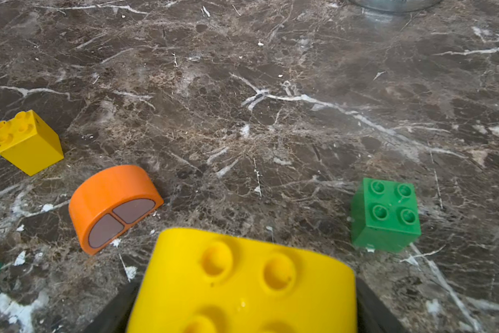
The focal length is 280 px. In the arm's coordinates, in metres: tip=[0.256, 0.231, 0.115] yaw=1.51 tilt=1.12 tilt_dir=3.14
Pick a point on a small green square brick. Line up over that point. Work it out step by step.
Small green square brick: at (384, 212)
Going straight down, the gripper lands at: (246, 294)
Error right in the image ~ 0.078 m
Error up in the image ~ 0.052 m
Image right, in the arm's axes = (cos(yaw), sin(yaw)) = (cos(1.51), sin(1.51)) = (0.061, 0.998)
Image up, in the arm's axes = (-sin(yaw), cos(yaw)) = (-0.998, 0.061)
Move = error right * image right + error up * image up = 0.078 * (0.061, 0.998) + 0.052 * (-0.998, 0.061) = (-0.047, 0.081) m
New position = tip + move = (0.256, 0.231) + (-0.047, 0.081) = (0.209, 0.312) m
Length of the move = sqrt((-0.047)**2 + 0.081**2) = 0.094 m
Lined up before moving (within 0.02 m)? 0.094 >= 0.02, so no
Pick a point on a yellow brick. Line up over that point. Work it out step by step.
Yellow brick: at (29, 145)
Going straight down, the gripper lands at: (246, 294)
Error right in the image ~ -0.194 m
Error up in the image ~ 0.119 m
Image right, in the arm's axes = (cos(yaw), sin(yaw)) = (cos(1.51), sin(1.51)) = (0.061, 0.998)
Image up, in the arm's axes = (-sin(yaw), cos(yaw)) = (-0.998, 0.061)
Move = error right * image right + error up * image up = -0.194 * (0.061, 0.998) + 0.119 * (-0.998, 0.061) = (-0.131, -0.186) m
New position = tip + move = (0.256, 0.231) + (-0.131, -0.186) = (0.125, 0.045) m
Length of the move = sqrt((-0.131)**2 + (-0.186)**2) = 0.228 m
Lined up before moving (within 0.02 m)? 0.228 >= 0.02, so no
